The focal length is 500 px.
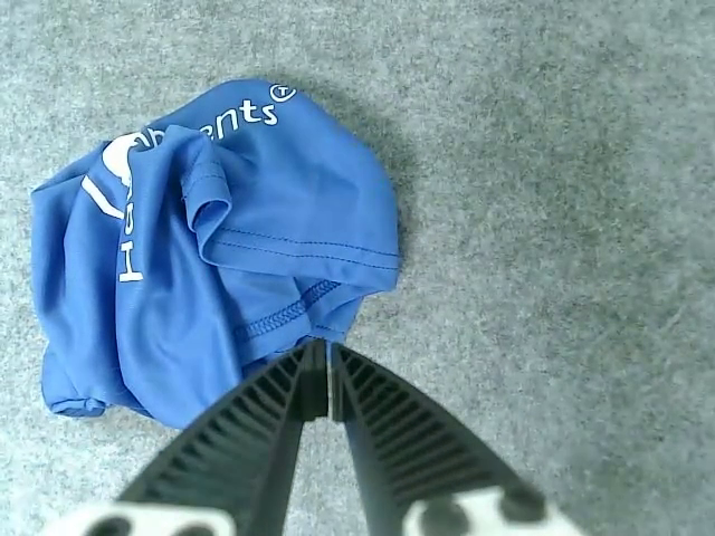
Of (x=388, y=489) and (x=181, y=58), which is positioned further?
(x=181, y=58)

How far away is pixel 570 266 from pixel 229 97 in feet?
0.62

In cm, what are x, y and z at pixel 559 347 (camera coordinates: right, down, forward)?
(10.6, 4.1, 26.2)

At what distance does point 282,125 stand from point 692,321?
225mm

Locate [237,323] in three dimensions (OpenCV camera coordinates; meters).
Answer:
(-0.055, 0.025, 0.234)

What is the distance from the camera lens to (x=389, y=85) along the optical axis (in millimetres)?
263

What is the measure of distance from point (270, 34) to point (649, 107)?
0.20 meters

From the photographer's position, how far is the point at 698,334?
255 millimetres

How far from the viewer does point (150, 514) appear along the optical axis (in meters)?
0.07

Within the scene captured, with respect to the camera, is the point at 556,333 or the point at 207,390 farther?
the point at 556,333

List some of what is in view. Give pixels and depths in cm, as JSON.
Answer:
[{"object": "royal-blue shirt", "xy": [211, 235], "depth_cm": 22.2}]

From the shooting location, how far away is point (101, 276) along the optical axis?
240 mm

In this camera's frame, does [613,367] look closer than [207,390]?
No

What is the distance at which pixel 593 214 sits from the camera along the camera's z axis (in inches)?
10.13

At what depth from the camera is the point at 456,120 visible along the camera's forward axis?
26.1 cm

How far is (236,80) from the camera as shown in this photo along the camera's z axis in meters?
0.25

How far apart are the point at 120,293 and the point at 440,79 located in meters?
0.19

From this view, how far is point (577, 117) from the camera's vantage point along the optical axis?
0.840 feet
